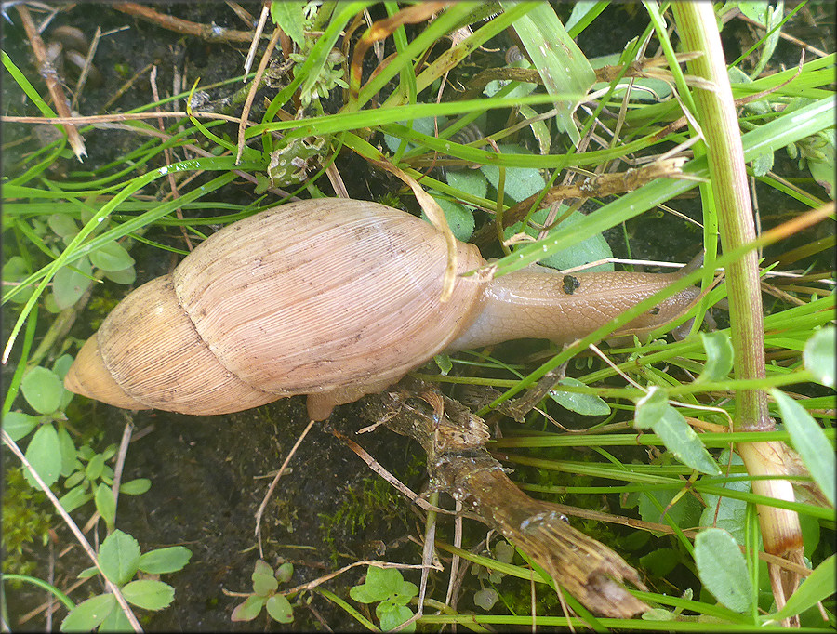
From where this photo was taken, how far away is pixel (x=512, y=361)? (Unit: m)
0.093 m
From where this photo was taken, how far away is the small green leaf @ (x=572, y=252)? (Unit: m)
0.085 m
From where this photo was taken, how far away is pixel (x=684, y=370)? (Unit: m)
0.084 m
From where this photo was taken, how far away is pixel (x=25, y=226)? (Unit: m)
0.080 m
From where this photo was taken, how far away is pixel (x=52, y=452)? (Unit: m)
0.078 m
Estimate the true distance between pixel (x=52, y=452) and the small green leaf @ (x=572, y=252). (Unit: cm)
6.6 cm
